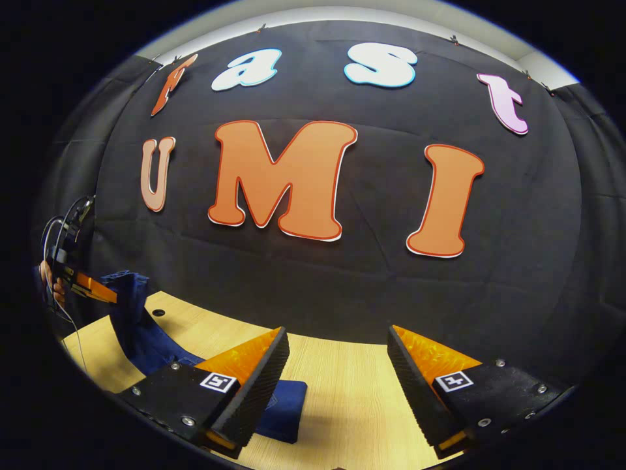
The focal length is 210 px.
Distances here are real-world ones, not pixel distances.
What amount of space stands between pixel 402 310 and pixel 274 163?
0.59 meters

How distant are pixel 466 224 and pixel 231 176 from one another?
0.64 meters

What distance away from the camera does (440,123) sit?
0.37 meters

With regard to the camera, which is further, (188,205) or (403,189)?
(188,205)

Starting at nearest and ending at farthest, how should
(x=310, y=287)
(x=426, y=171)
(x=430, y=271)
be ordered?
(x=426, y=171) → (x=430, y=271) → (x=310, y=287)

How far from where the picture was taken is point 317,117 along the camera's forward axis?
43.3 cm

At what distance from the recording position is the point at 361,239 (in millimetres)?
503

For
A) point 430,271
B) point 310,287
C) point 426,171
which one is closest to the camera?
point 426,171

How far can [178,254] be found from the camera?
2.161ft

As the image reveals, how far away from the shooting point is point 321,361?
53.9 cm

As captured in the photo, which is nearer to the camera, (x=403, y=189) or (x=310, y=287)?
(x=403, y=189)

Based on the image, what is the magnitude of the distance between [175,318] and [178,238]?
336 millimetres

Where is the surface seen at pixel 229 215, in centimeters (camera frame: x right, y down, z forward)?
(-24.1, -6.5, 56.1)

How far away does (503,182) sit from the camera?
36.5 cm

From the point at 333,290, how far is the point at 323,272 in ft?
0.23

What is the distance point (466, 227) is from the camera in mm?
428

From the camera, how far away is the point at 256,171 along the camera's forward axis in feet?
1.65

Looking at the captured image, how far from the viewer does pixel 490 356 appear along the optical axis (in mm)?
520

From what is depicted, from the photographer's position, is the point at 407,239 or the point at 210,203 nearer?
the point at 407,239

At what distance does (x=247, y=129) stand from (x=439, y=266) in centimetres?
66.1

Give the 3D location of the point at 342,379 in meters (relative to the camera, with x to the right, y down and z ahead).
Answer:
(0.069, 0.468, 0.457)

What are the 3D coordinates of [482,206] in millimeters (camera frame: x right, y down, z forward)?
(431, -88, 401)

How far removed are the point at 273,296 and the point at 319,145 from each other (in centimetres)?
50.7
